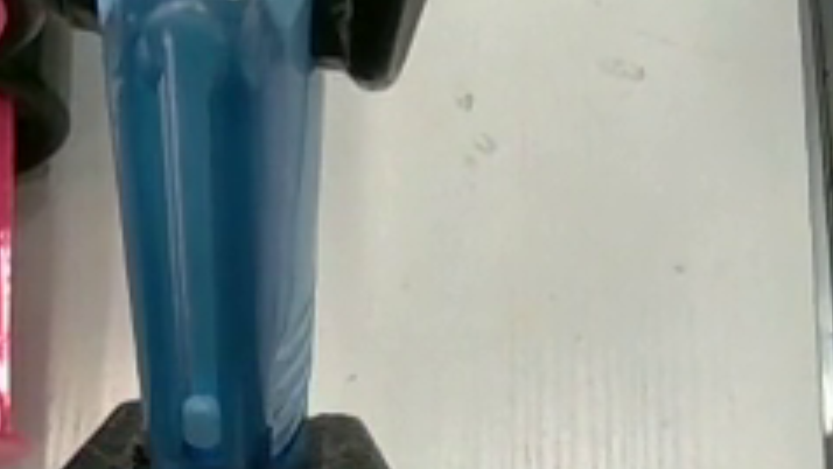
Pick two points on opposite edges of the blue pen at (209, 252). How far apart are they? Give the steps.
Real span ≈ 1.4 cm
Opposite edges: (127, 256), (312, 249)
Span in pixels = √((312 − 127)² + (256 − 249)²) = 185 px
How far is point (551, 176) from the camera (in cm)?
41.4
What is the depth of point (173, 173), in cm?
8.9
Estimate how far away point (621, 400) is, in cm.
38.7
